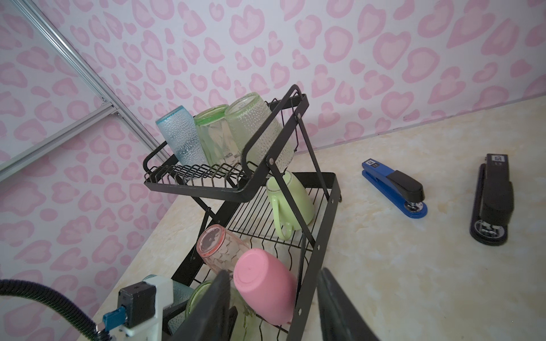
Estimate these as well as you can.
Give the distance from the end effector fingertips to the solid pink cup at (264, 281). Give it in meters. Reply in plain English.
Distance from the fingertips to the solid pink cup at (264, 281): 0.182 m.
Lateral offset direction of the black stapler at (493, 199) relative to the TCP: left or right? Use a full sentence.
Measured against the claw, the black stapler at (493, 199) lies right.
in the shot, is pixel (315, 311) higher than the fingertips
No.
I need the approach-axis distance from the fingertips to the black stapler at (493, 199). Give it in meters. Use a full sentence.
The forward distance from the fingertips along the gripper's pointing direction to the black stapler at (493, 199) is 0.148 m.
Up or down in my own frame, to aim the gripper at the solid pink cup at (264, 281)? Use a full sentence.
For pointing at the solid pink cup at (264, 281), the required vertical shift in the end effector's frame is down.
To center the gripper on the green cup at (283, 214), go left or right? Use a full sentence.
From the hand's current position, the green cup at (283, 214) is to the right.
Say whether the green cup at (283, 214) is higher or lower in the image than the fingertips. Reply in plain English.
The green cup at (283, 214) is higher in the image.
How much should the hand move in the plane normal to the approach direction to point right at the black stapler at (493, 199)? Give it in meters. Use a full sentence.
To line the gripper up with the black stapler at (493, 199) in its own frame, it should move 0.301 m to the right and 0.059 m down.
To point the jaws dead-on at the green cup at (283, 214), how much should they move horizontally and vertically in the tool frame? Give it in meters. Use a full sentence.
The sideways and vertical offset from the gripper's axis to the green cup at (283, 214) is 0.027 m to the right and 0.155 m down.
